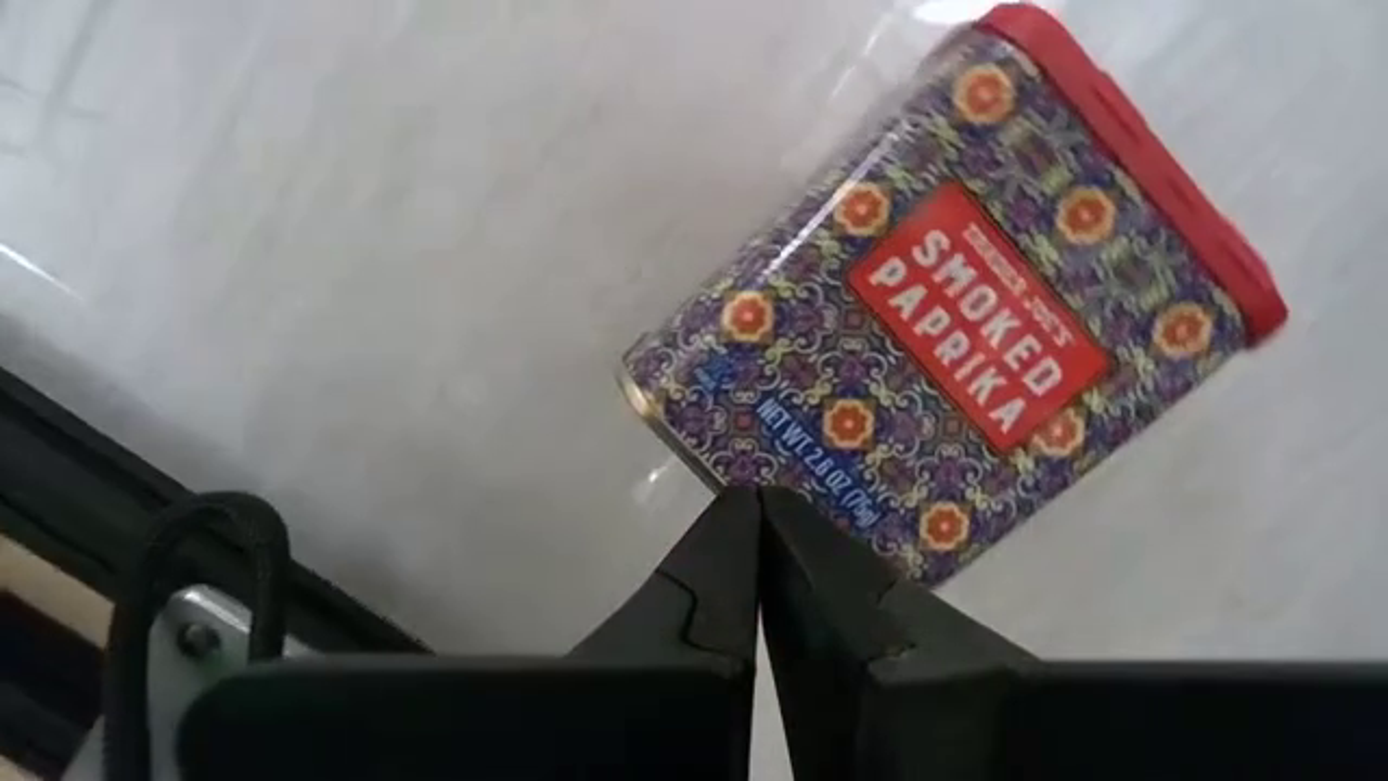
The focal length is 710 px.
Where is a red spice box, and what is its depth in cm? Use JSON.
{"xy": [1005, 285], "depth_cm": 9.4}
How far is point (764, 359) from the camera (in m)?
0.098
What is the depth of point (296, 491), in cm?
17.1
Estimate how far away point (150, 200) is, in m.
0.155
